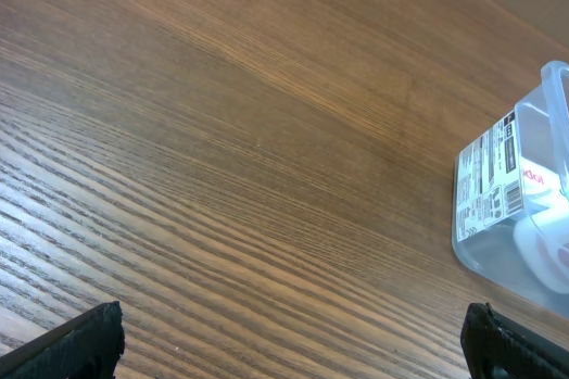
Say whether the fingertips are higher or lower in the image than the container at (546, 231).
Lower.

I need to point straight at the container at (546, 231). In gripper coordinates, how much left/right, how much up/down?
0.144 metres right; 0.034 metres down.

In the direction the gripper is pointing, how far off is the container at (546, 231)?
Roughly 0.100 metres.

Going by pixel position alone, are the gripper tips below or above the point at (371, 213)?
Below.

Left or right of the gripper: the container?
Right.

